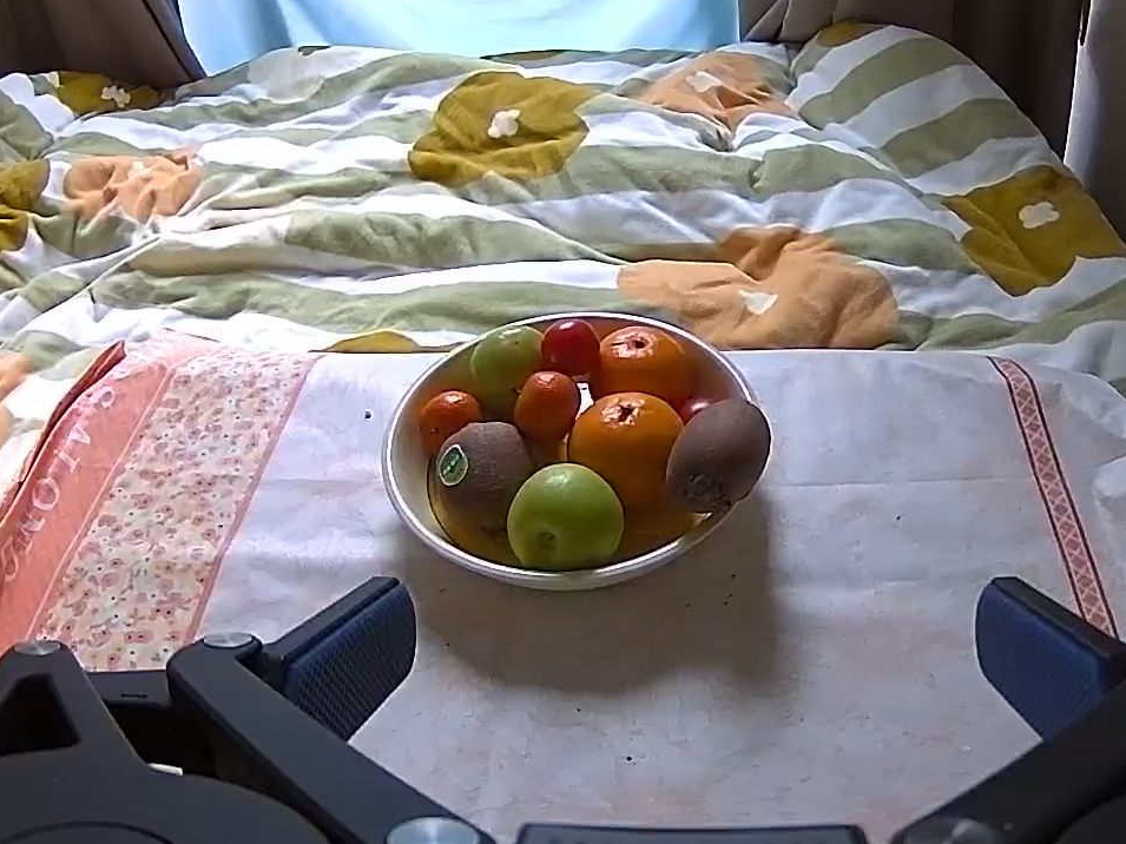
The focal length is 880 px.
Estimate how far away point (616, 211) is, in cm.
99.5
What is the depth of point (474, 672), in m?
0.384
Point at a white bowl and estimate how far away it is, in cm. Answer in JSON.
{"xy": [403, 459], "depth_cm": 45.2}
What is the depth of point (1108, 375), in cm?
74.5
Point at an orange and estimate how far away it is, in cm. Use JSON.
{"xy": [639, 358], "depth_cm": 47.8}
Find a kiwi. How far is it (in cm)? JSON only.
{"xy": [718, 459], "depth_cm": 39.7}
